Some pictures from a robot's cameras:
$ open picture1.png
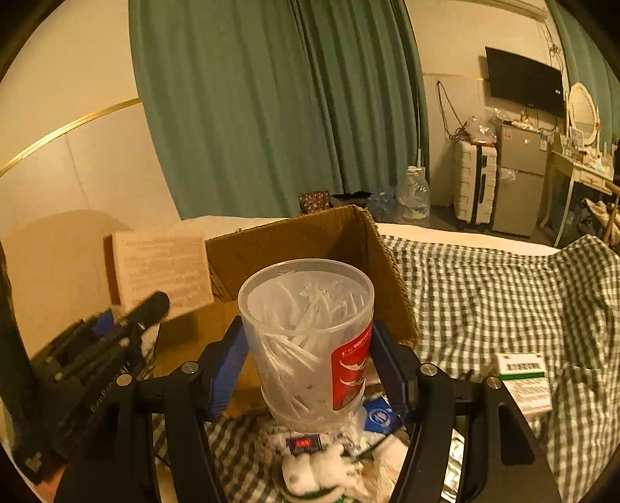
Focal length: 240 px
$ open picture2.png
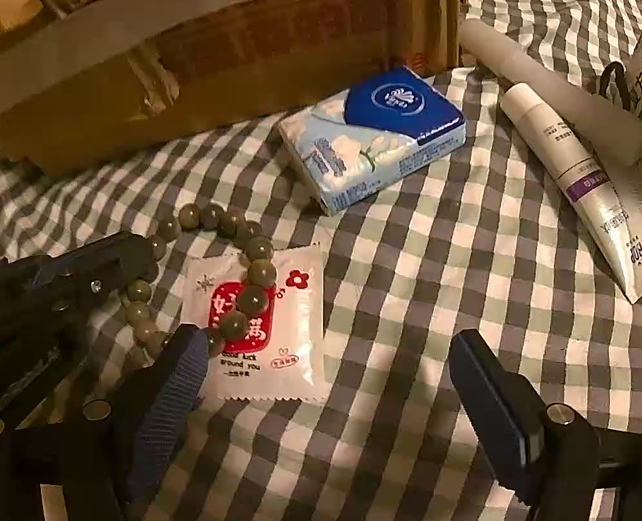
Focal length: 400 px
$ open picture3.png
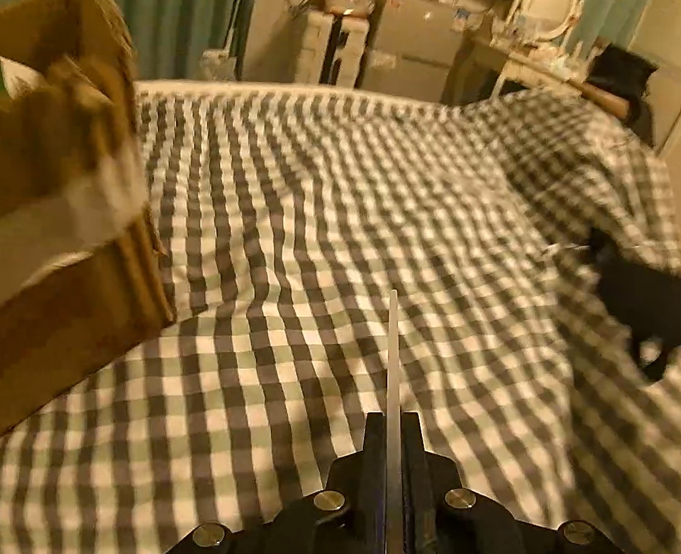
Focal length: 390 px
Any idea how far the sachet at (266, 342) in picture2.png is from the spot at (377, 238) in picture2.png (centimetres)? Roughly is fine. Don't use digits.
six centimetres
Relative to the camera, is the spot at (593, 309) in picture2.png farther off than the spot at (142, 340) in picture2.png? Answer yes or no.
no
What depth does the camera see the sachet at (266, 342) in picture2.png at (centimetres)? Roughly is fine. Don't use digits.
fifteen centimetres
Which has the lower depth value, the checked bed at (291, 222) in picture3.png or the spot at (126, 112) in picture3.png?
the spot at (126, 112) in picture3.png
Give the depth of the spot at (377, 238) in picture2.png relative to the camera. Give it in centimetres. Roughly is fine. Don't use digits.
sixteen centimetres
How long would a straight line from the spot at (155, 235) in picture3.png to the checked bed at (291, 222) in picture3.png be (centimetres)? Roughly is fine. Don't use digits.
eleven centimetres
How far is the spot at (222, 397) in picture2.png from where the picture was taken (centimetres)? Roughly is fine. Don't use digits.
fourteen centimetres
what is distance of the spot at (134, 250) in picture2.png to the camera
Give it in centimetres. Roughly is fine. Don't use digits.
sixteen centimetres
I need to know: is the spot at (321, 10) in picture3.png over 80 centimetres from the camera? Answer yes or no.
yes
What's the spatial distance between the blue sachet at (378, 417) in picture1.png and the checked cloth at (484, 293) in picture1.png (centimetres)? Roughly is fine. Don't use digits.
twenty-eight centimetres
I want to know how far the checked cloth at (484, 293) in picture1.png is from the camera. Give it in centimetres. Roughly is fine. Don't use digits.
thirty-three centimetres
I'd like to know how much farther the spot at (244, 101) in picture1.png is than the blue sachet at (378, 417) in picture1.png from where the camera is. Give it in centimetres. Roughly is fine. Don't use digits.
eighty-six centimetres
